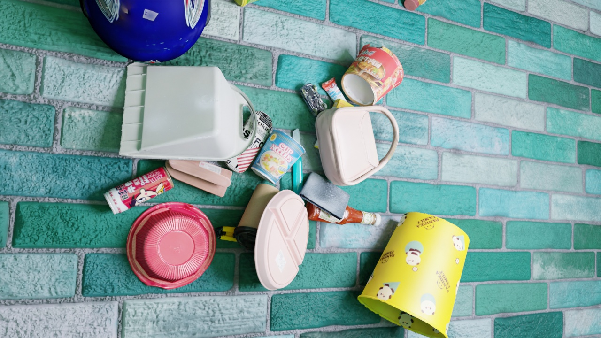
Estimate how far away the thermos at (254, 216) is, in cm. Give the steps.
Opposite edges: (268, 184), (241, 245)
Actual size across the view ≈ 15.3 cm
Size in pixels = √((268 − 241)² + (245 − 184)²) = 67 px
Focal length ≈ 430 px
Depth = focal length × actual size / size in pixels = 430 × 15.3 / 67 = 98.2 cm
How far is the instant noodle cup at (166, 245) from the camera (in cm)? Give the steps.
Opposite edges: (126, 243), (216, 243)
Actual size across the view ≈ 19.5 cm
Size in pixels = 216 − 126 = 90 px
Depth = focal length × actual size / size in pixels = 430 × 19.5 / 90 = 93.2 cm
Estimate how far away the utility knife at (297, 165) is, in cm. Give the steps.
Opposite edges: (297, 128), (297, 193)
Actual size across the view ≈ 16.3 cm
Size in pixels = 193 − 128 = 65 px
Depth = focal length × actual size / size in pixels = 430 × 16.3 / 65 = 107.8 cm
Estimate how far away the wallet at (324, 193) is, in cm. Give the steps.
Opposite edges: (304, 183), (346, 207)
Actual size across the view ≈ 11.9 cm
Size in pixels = √((346 − 304)² + (207 − 183)²) = 48 px
Depth = focal length × actual size / size in pixels = 430 × 11.9 / 48 = 106.6 cm
